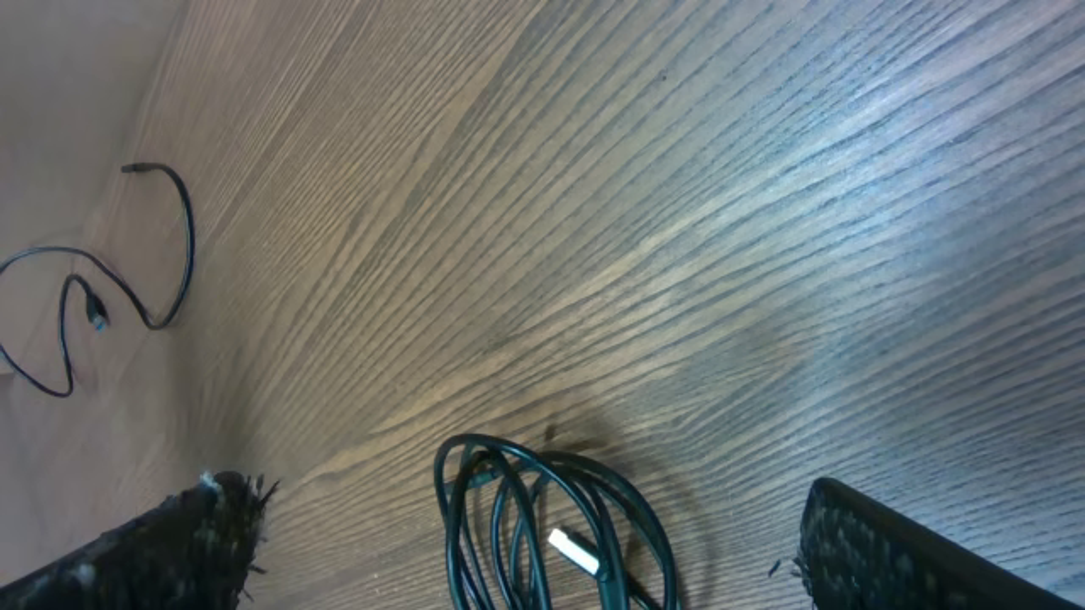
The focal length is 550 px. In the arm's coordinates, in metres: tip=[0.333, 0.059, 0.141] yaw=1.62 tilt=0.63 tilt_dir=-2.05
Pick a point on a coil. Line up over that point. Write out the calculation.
Coil: at (546, 519)
Going straight down, the gripper lands at: (741, 350)
Offset right in the picture: about -0.093 m
Offset up in the picture: about -0.101 m
Picture right, in the arm's axes = (cos(yaw), sin(yaw)) = (cos(1.62), sin(1.62)) = (-0.049, 0.999)
Picture up, in the arm's axes = (-sin(yaw), cos(yaw)) = (-0.999, -0.049)
Move = offset right * picture right + offset up * picture up = -0.093 * (-0.049, 0.999) + (-0.101) * (-0.999, -0.049) = (0.105, -0.088) m
Goal = tip + move = (0.333, 0.059) + (0.105, -0.088) = (0.438, -0.029) m
Length of the move = sqrt(0.105^2 + (-0.088)^2) = 0.137 m
Already lined up (within 0.02 m)? 0.137 >= 0.02, so no
